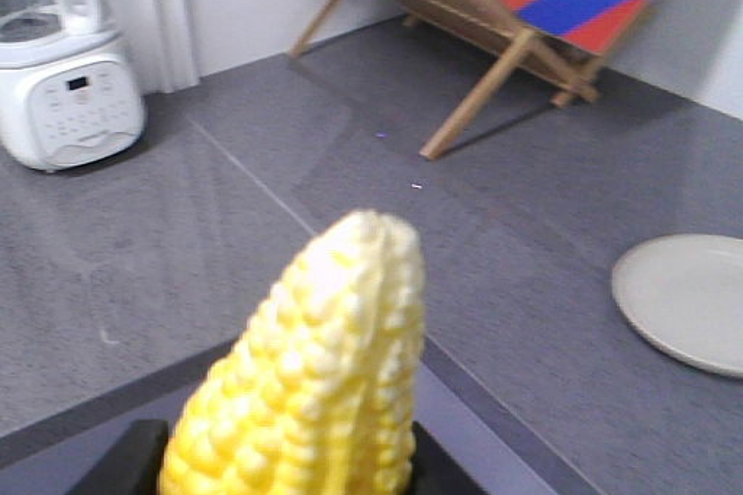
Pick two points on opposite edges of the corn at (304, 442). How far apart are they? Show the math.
True span ~ 3.4 cm
Endpoints: (176, 428), (410, 455)
Span in pixels = sqrt((410 - 176)**2 + (455 - 428)**2) = 236 px
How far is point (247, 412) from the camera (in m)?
0.096
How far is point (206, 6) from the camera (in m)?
1.193
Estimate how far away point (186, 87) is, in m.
1.233
